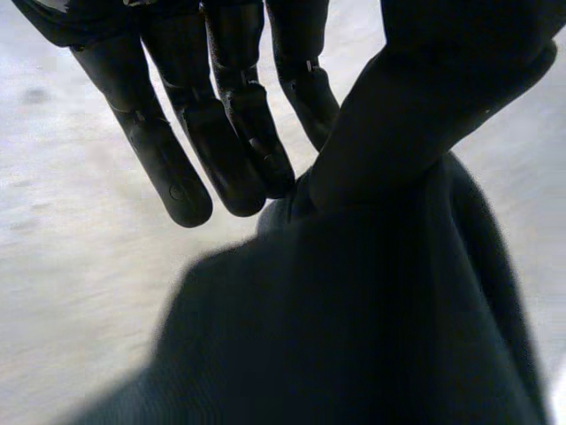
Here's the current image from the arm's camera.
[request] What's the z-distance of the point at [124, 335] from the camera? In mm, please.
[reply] Roughly 516 mm from the viewpoint.
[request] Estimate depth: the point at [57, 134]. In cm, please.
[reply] Somewhere near 67.2 cm.
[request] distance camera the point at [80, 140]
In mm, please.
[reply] The depth is 673 mm.
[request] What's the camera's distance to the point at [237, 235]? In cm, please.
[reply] Its depth is about 62.1 cm.
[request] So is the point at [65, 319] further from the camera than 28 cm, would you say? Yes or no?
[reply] Yes
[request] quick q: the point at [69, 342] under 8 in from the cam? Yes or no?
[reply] No
